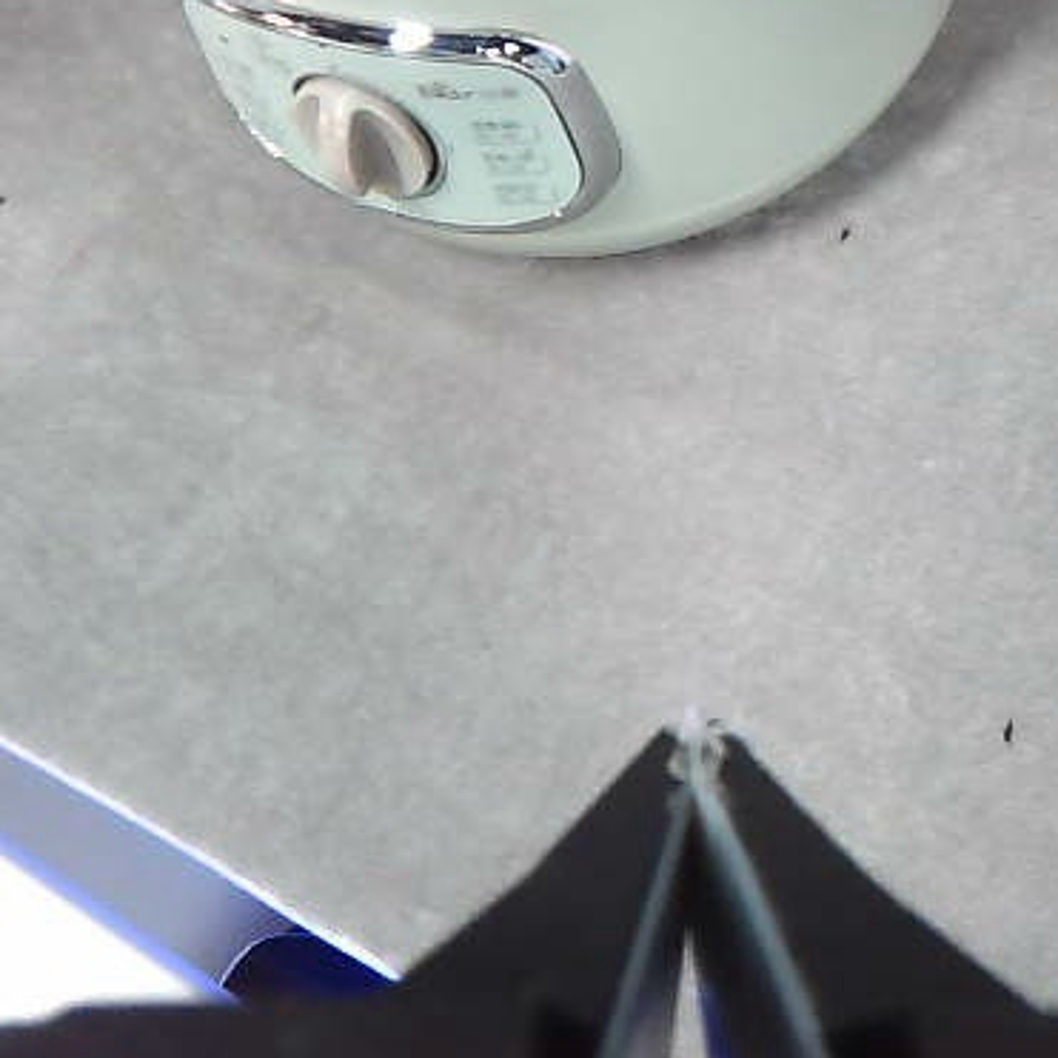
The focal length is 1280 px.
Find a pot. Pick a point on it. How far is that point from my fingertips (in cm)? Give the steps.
Where the fingertips would meet: at (706, 757), depth ≈ 13.4 cm
Pot: at (714, 86), depth ≈ 33.8 cm
Forward = object depth - fingertip depth = 33.8 - 13.4 = 20.4 cm
Right of the fingertips ≈ 0.2 cm
Down from the fingertips ≈ -13.7 cm
Straight-line distance = √(forward² + right² + down²) = √(20.4² + 0.2² + (-13.7)²) = 24.6 cm
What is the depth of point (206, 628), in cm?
38.8
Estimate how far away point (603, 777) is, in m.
0.355
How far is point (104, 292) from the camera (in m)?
0.439
